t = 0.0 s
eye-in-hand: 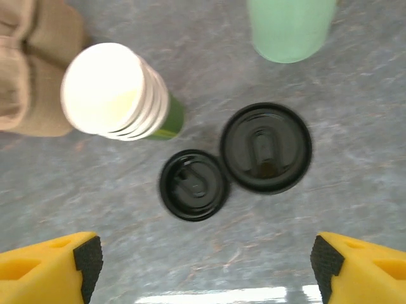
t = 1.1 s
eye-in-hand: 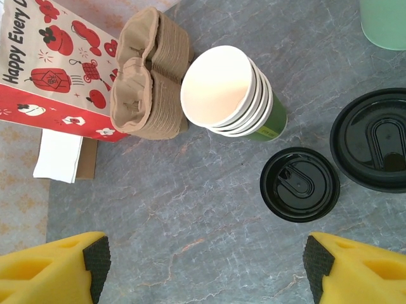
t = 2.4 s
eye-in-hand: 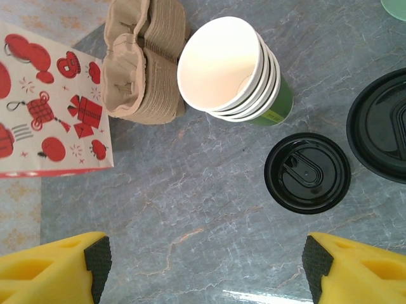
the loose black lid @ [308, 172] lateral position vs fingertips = right: 4.6 inches
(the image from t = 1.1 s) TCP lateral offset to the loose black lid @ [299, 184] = right: 4.6 inches
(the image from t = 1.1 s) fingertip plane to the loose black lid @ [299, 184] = 7.4 inches
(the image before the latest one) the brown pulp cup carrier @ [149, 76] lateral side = left
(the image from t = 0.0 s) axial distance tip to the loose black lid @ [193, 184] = 8.0 inches
